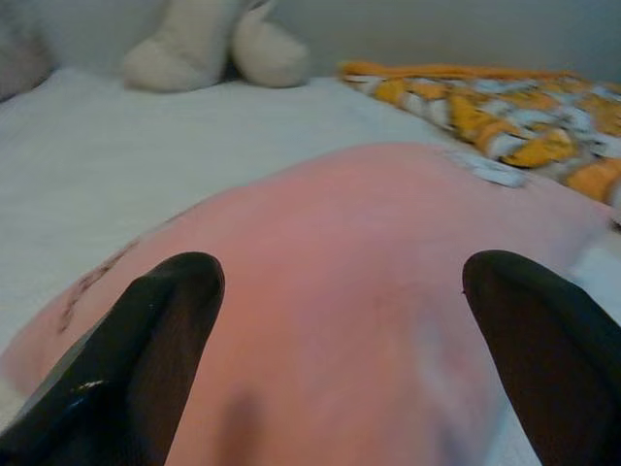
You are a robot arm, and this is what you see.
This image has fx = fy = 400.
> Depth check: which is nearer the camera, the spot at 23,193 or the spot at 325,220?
the spot at 325,220
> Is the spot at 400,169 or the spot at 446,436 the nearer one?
the spot at 446,436
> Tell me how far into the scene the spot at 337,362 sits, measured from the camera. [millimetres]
about 149 mm
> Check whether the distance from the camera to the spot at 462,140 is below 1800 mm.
yes
